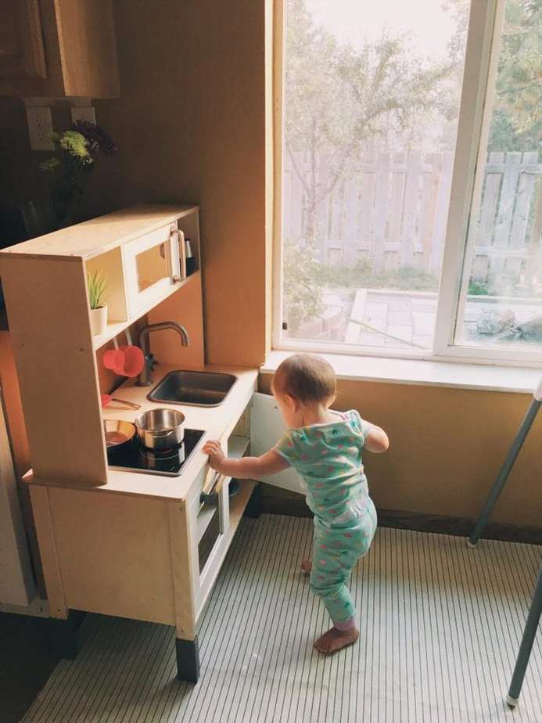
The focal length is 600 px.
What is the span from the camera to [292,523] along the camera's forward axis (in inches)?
97.0

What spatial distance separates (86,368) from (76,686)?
993 millimetres

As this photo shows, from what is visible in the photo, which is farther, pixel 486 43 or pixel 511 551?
pixel 511 551

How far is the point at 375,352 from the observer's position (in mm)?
2389

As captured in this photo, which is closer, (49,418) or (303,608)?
(49,418)

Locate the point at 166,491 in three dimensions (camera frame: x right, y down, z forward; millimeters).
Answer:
(-274, 341, 1562)

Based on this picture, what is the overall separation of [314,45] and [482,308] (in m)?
1.12

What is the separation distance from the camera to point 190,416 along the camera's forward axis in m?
1.93

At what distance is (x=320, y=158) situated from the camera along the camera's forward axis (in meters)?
2.18

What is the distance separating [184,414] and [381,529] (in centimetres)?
102

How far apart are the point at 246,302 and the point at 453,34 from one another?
1.12 metres

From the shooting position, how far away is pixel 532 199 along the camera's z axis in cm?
208

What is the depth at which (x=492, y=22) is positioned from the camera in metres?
1.91

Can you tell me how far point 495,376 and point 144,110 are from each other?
1.56 metres

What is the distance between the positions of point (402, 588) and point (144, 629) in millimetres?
900

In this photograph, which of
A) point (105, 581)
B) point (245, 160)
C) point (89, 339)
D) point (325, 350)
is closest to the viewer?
point (89, 339)

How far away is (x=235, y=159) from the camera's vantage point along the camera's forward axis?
2020 millimetres

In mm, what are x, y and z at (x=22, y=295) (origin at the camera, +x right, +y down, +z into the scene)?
(-588, -156, 1411)

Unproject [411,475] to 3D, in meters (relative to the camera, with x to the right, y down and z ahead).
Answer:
(0.55, 0.45, 2.35)

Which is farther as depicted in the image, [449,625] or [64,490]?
[449,625]

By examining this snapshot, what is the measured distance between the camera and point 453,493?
234cm

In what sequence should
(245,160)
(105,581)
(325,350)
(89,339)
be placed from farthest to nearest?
1. (325,350)
2. (245,160)
3. (105,581)
4. (89,339)

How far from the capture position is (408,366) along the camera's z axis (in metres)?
2.31
